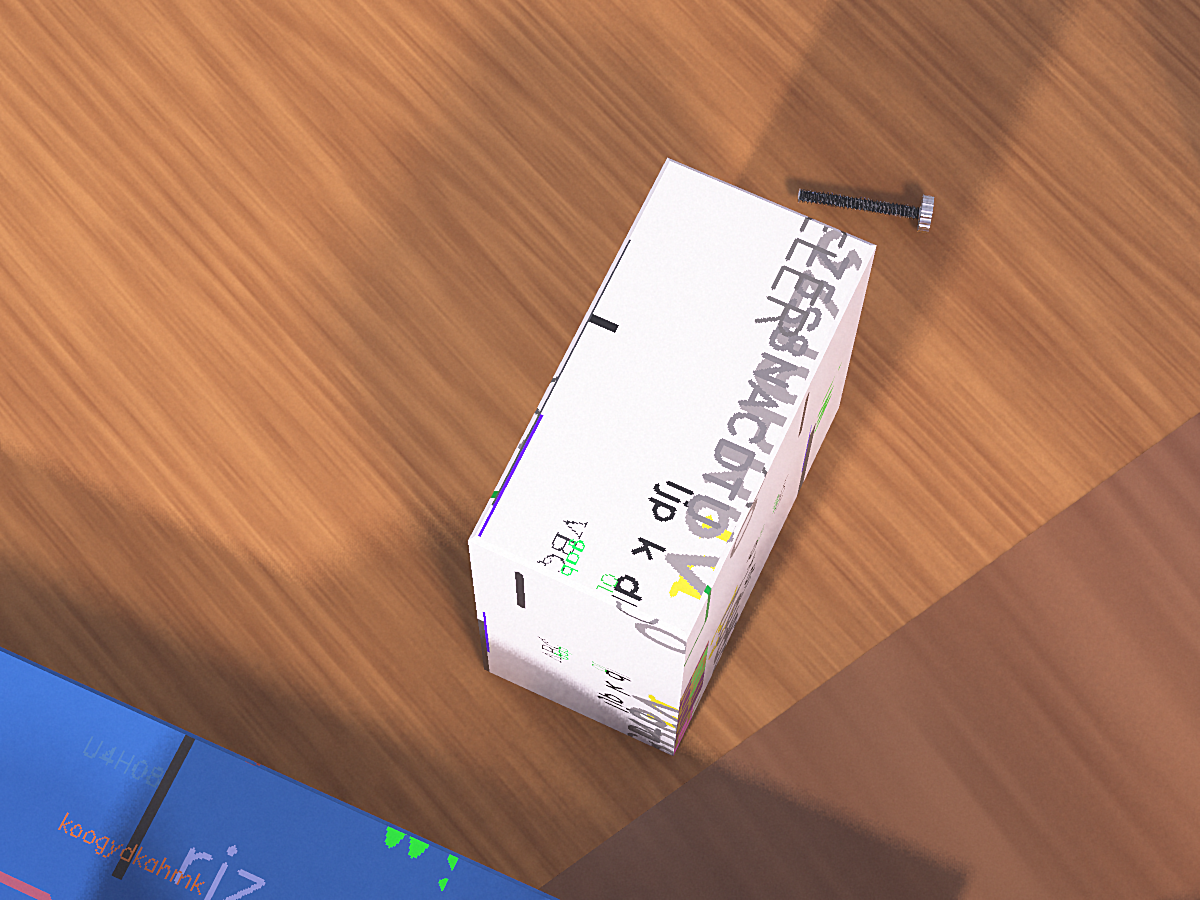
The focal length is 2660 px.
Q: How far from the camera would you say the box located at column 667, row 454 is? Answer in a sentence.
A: The distance between the lens and the box located at column 667, row 454 is 41.8 centimeters.
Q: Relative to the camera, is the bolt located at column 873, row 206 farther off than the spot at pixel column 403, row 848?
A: yes
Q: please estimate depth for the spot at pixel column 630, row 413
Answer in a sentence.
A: The camera is separated from the spot at pixel column 630, row 413 by 42.1 centimeters.
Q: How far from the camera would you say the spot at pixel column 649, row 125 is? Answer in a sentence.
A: In this image, the depth of the spot at pixel column 649, row 125 is roughly 52.0 centimeters.
